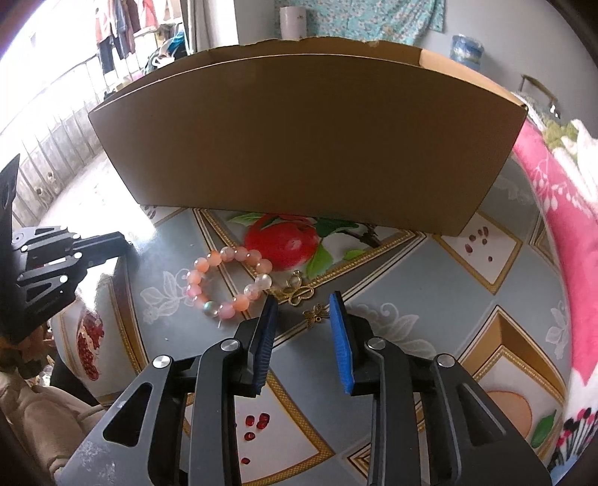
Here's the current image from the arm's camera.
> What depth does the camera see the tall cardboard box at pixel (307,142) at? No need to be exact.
About 0.11 meters.
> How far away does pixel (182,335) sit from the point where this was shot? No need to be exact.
About 0.12 meters.
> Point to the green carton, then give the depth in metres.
There isn't a green carton in this view.
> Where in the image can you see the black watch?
I don't see a black watch.
